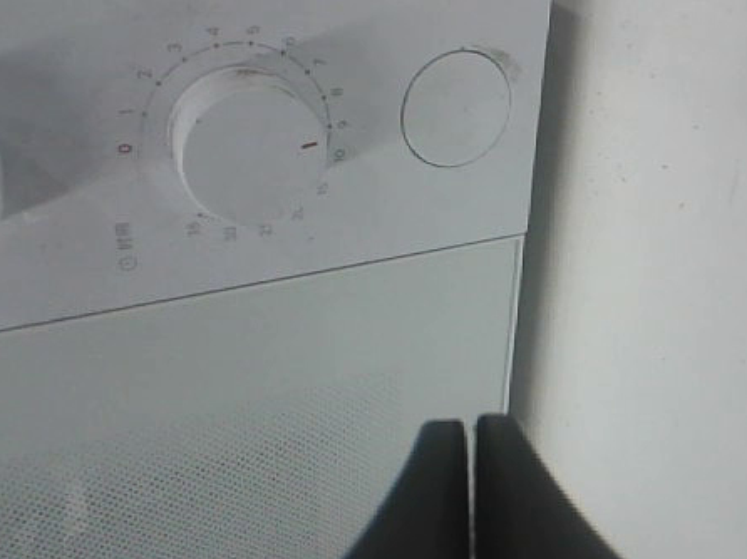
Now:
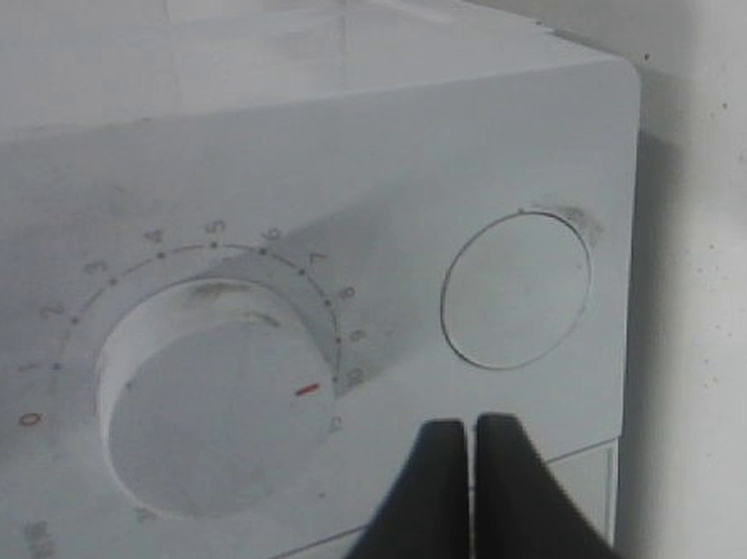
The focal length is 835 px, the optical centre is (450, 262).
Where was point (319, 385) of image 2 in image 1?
[317, 143]
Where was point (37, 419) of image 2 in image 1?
[129, 148]
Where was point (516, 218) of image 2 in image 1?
[459, 53]
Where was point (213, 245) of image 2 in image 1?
[250, 43]
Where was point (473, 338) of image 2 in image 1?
[423, 139]
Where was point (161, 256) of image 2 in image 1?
[216, 46]
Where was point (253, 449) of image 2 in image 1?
[271, 181]
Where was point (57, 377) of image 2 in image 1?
[144, 121]
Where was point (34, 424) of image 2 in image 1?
[127, 152]
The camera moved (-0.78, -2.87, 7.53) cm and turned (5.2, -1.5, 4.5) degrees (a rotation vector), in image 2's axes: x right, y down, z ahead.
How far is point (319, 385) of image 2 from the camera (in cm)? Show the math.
Same point in image 1: (317, 143)
Lens distortion: small
With the camera's turn undone = (317, 143) rotated by (-5.2, 1.5, -4.5) degrees = (334, 230)
Parallax in y = 230 - 385 = -155 px
Pixels from centre = 230 - 262 = -32 px
Depth = (focal length · move down - pixels from centre · move ahead) / parallax = (835 · (-2.87) - (-32) · 7.53) / (-155) = (-2396.45 - (-240.96)) / (-155) = -2155.49 / (-155) = 13.9 cm
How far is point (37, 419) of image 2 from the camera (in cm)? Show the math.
Same point in image 1: (129, 148)
Lens distortion: small
With the camera's turn undone = (129, 148) rotated by (-5.2, 1.5, -4.5) degrees = (151, 249)
Parallax in y = 249 - 419 = -170 px
Pixels from centre = 249 - 262 = -13 px
Depth = (focal length · move down - pixels from centre · move ahead) / parallax = (835 · (-2.87) - (-13) · 7.53) / (-170) = (-2396.45 - (-97.89)) / (-170) = -2298.56 / (-170) = 13.5 cm
